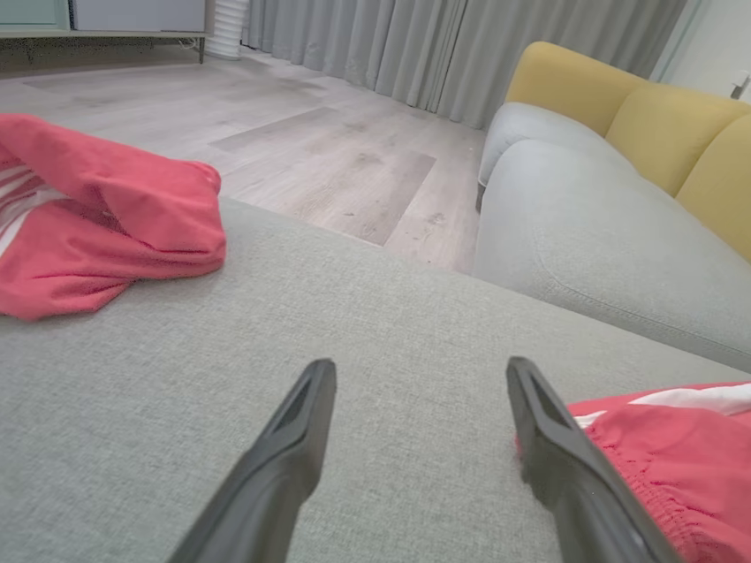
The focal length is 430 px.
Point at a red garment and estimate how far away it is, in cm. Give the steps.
Pixel: (90, 213)
Endpoints: (59, 126), (75, 311)
Size in pixels = √((75 - 59)² + (311 - 126)²) = 186 px
Actual size ≈ 10.3 cm
Depth = focal length · actual size / size in pixels = 430 · 10.3 / 186 = 23.8 cm
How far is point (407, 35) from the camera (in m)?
3.127
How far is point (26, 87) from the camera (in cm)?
143.2
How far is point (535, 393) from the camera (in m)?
0.093
